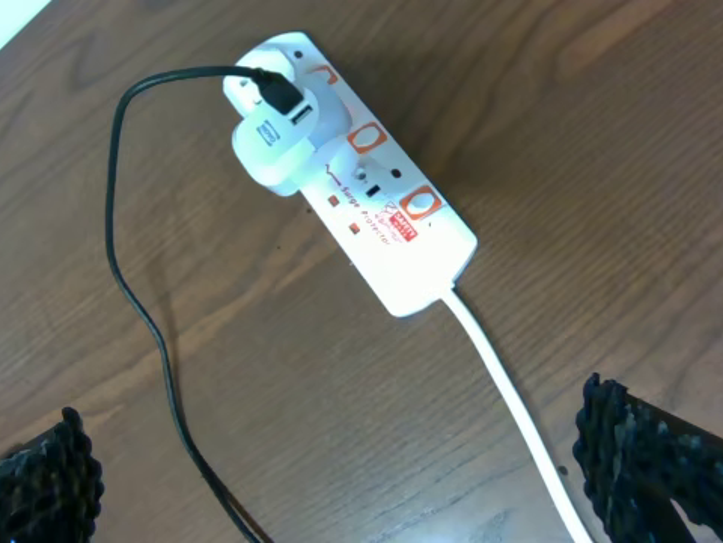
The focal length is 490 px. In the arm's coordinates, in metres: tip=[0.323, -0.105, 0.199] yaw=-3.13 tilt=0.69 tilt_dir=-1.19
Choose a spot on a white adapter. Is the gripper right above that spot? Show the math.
White adapter: pixel (273, 134)
Where the gripper would land: (423, 398)
Error right in the image ≈ -0.072 m
Error up in the image ≈ 0.148 m
Image right, in the arm's axes = (cos(yaw), sin(yaw)) = (cos(-3.13), sin(-3.13)) = (-1.000, -0.012)
Image up, in the arm's axes = (-sin(yaw), cos(yaw)) = (0.012, -1.000)
Move = error right * image right + error up * image up = -0.072 * (-1.000, -0.012) + 0.148 * (0.012, -1.000) = (0.074, -0.147) m
Goal = tip + move = (0.323, -0.105) + (0.074, -0.147) = (0.397, -0.252) m
Distance to move = sqrt(0.074^2 + (-0.147)^2) = 0.165 m
Lined up (within 0.02 m)? 0.165 >= 0.02, so no
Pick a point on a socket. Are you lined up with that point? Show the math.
Socket: pixel (384, 204)
Where the gripper would land: (423, 398)
Error right in the image ≈ -0.015 m
Error up in the image ≈ 0.112 m
Image right, in the arm's axes = (cos(yaw), sin(yaw)) = (cos(-3.13), sin(-3.13)) = (-1.000, -0.012)
Image up, in the arm's axes = (-sin(yaw), cos(yaw)) = (0.012, -1.000)
Move = error right * image right + error up * image up = -0.015 * (-1.000, -0.012) + 0.112 * (0.012, -1.000) = (0.016, -0.112) m
Goal = tip + move = (0.323, -0.105) + (0.016, -0.112) = (0.339, -0.217) m
Distance to move = sqrt(0.016^2 + (-0.112)^2) = 0.113 m
Lined up (within 0.02 m)? 0.113 >= 0.02, so no
